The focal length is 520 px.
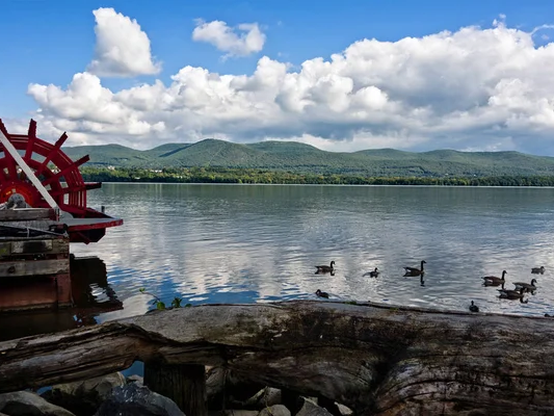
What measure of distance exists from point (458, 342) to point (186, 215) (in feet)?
198

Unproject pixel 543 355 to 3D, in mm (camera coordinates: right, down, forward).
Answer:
(2102, 1163, 4134)

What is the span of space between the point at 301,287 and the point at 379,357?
2029 cm

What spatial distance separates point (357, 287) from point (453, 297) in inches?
176

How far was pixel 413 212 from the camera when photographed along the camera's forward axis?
3019 inches

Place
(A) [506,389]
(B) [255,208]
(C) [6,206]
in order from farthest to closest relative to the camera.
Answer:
1. (B) [255,208]
2. (C) [6,206]
3. (A) [506,389]

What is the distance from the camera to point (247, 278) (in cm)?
2614

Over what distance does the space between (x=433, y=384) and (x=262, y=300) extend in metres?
18.2

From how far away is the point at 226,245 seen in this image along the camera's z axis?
37.4 metres

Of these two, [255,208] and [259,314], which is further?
[255,208]

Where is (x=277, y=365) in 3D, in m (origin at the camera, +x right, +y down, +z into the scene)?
(0.00, 1.48, 4.88)

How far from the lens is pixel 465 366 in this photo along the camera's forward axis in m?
4.24

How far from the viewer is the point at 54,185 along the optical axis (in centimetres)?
2956

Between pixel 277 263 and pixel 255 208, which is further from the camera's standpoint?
pixel 255 208

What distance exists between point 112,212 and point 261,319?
213 ft

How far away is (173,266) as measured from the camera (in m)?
28.8

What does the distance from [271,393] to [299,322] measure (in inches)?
124

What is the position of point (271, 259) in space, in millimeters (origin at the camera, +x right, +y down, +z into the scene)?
(-326, 3198, 32217)

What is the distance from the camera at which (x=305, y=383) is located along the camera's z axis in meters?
4.81

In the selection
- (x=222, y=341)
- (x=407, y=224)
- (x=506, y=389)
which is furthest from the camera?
(x=407, y=224)

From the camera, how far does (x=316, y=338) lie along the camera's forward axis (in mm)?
4838

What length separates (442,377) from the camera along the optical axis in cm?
425

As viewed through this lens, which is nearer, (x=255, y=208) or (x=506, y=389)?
(x=506, y=389)
